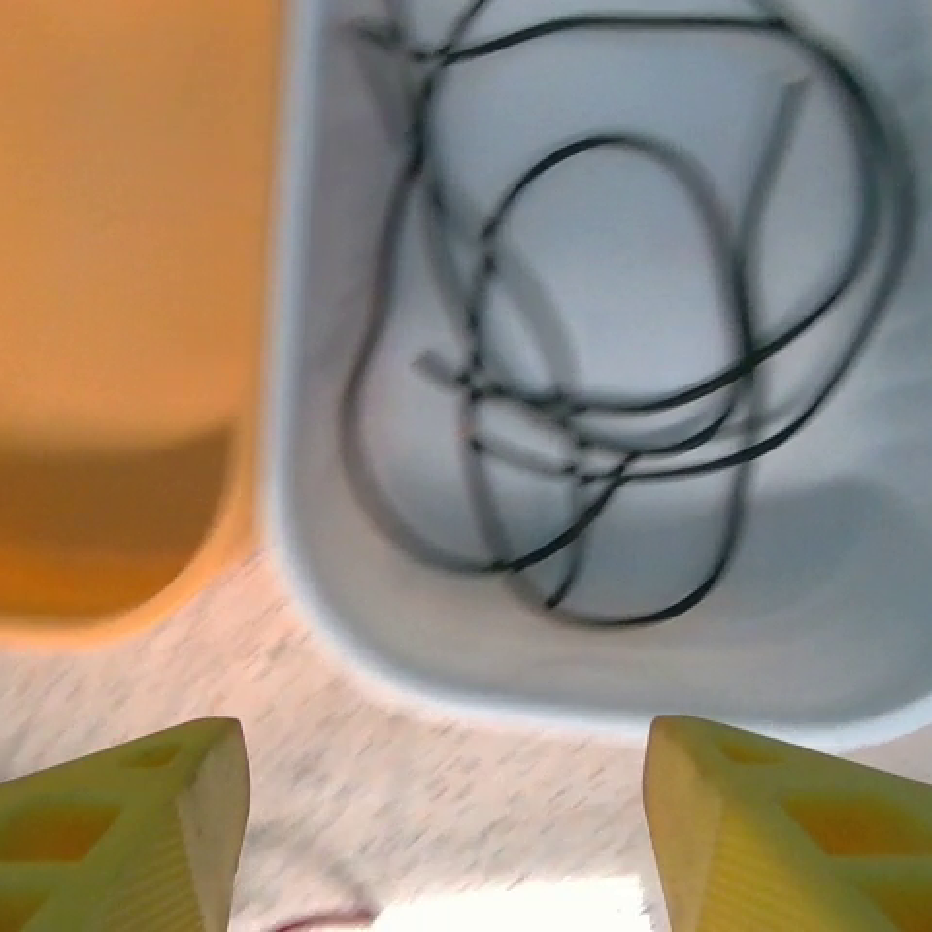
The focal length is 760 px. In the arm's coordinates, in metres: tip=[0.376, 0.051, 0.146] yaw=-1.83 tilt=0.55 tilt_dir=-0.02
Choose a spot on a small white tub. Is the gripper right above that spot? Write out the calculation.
Small white tub: pixel (898, 622)
Where the gripper would land: (501, 639)
Offset right in the image ≈ 0.088 m
Offset up in the image ≈ 0.007 m
Image right, in the arm's axes = (cos(yaw), sin(yaw)) = (cos(-1.83), sin(-1.83)) = (-0.256, -0.967)
Image up, in the arm's axes = (-sin(yaw), cos(yaw)) = (0.967, -0.256)
Move = offset right × image right + offset up × image up = 0.088 × (-0.256, -0.967) + 0.007 × (0.967, -0.256) = (-0.016, -0.087) m
Target = tip + move = (0.376, 0.051) + (-0.016, -0.087) = (0.360, -0.036) m
Distance to move = √((-0.016)² + (-0.087)²) = 0.088 m
Lined up (within 0.02 m)? 0.088 ≥ 0.02, so no
